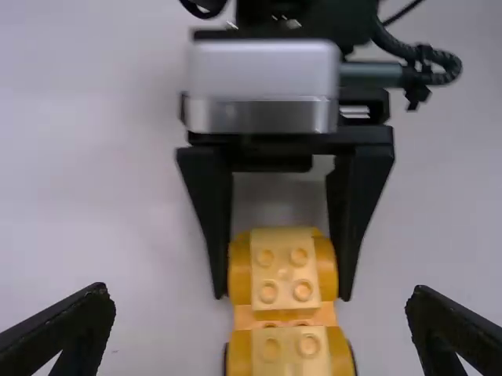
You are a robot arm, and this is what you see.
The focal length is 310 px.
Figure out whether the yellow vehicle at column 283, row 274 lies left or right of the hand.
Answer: right
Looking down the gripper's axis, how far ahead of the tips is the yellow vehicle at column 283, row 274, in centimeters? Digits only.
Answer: 4.5
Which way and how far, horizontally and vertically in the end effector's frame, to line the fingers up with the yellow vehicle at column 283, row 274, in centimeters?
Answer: 1.2 to the right / 2.9 down
